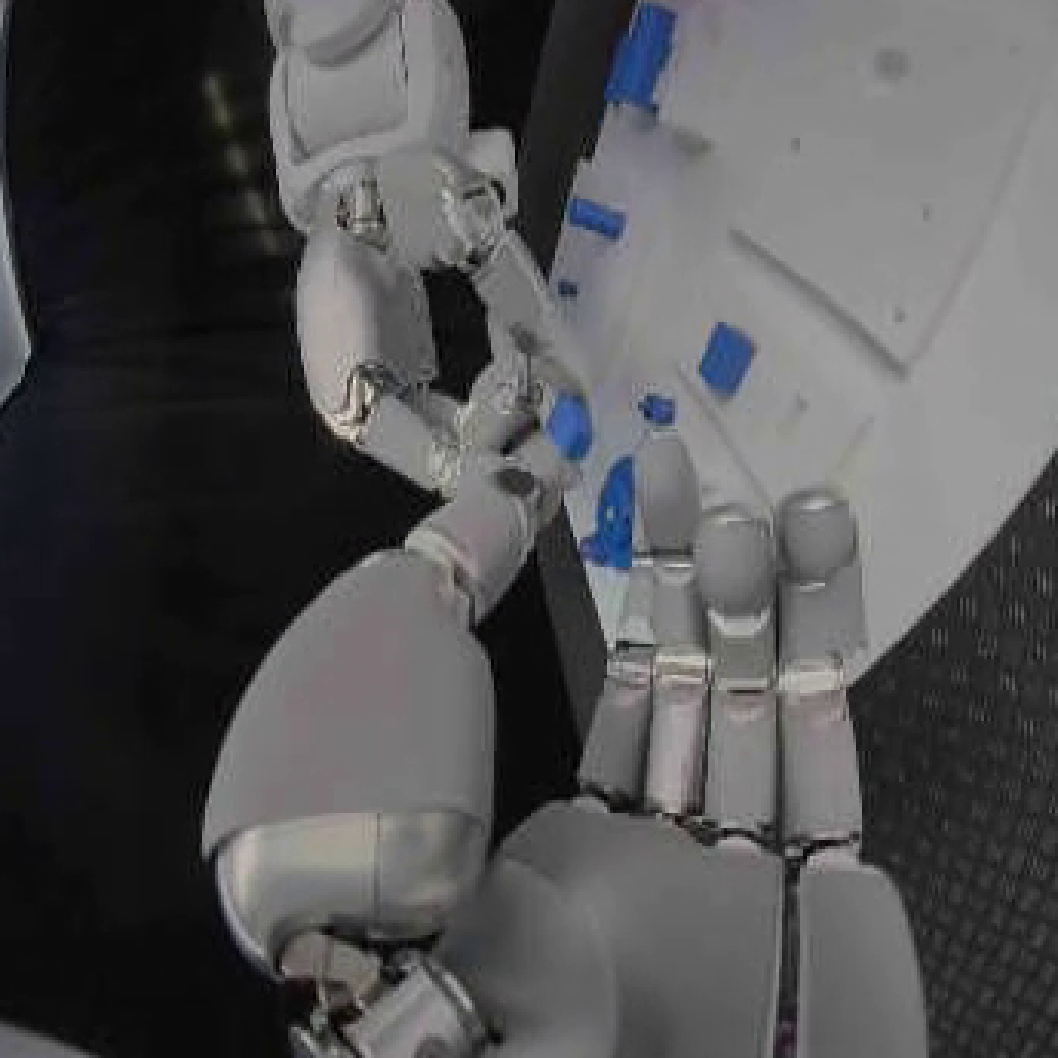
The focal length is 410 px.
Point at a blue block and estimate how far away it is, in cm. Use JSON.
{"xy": [725, 360], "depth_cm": 16.0}
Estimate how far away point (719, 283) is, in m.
0.180
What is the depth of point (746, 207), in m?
0.155
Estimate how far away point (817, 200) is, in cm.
12.0
